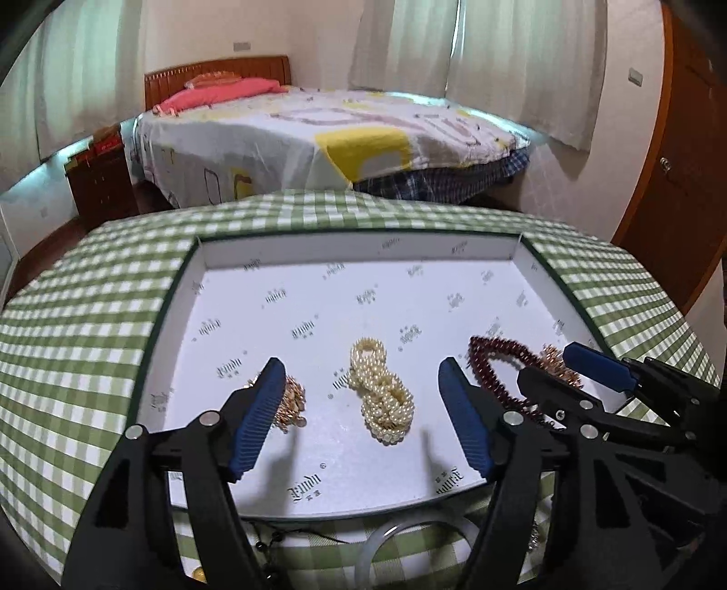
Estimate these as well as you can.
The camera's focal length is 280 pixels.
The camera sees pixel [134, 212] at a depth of 133.3 cm.
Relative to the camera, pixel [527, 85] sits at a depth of 95.3 cm.
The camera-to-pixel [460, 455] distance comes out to 13.5 cm.
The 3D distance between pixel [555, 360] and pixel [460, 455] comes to 10.8 cm.
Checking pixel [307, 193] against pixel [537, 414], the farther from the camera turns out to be pixel [307, 193].
